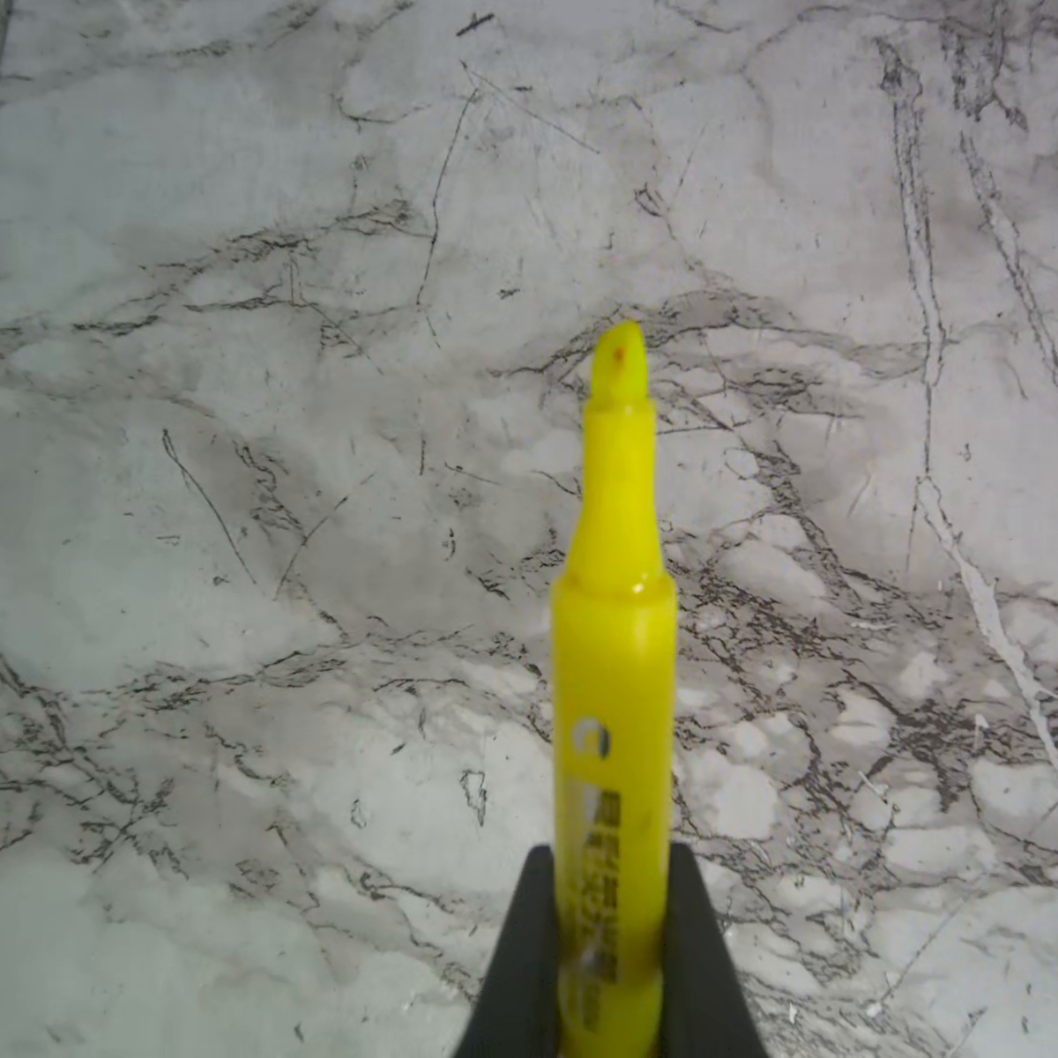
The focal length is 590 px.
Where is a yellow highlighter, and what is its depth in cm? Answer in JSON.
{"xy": [626, 887], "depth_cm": 6.4}
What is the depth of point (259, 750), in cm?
19.0
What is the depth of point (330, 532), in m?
0.198
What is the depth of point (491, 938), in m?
0.182
